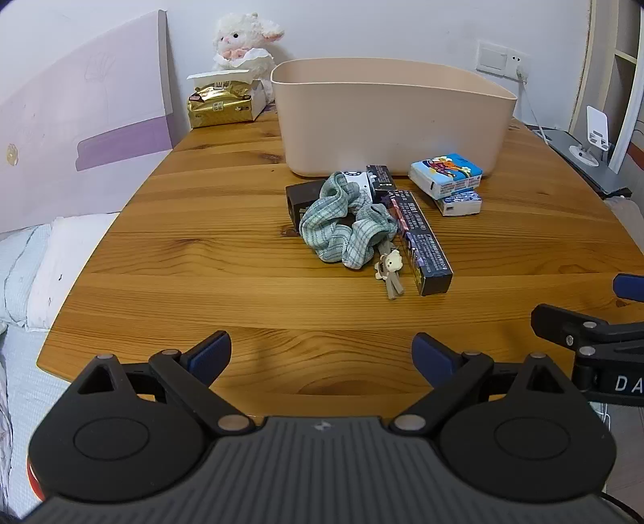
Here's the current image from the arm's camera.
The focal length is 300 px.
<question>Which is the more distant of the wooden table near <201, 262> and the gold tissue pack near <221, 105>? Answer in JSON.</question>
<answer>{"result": "gold tissue pack"}</answer>
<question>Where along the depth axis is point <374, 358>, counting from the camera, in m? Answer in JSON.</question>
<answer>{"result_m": 0.19}</answer>
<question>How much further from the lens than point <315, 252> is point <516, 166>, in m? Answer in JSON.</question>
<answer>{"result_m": 0.12}</answer>
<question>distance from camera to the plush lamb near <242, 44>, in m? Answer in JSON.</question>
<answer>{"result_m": 0.50}</answer>
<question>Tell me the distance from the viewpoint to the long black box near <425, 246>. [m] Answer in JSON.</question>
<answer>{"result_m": 0.23}</answer>
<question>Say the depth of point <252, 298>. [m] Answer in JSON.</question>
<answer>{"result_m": 0.23}</answer>
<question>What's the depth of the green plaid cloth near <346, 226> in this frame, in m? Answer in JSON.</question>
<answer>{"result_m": 0.24}</answer>
